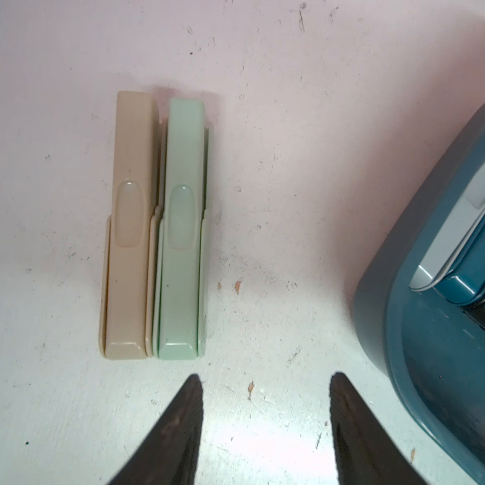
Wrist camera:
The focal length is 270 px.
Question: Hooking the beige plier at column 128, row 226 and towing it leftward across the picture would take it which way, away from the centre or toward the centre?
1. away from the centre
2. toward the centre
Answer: 1.

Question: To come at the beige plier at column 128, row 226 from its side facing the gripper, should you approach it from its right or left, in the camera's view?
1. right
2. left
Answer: 1.

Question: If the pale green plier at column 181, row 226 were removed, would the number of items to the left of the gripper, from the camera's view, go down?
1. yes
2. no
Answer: 1.

